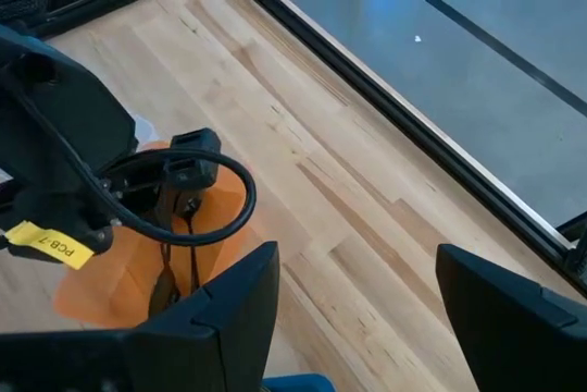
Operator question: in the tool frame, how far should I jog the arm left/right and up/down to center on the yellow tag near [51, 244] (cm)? 17.6 cm to the left; 4.2 cm down.
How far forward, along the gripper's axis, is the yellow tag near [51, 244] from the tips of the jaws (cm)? Approximately 8.5 cm.
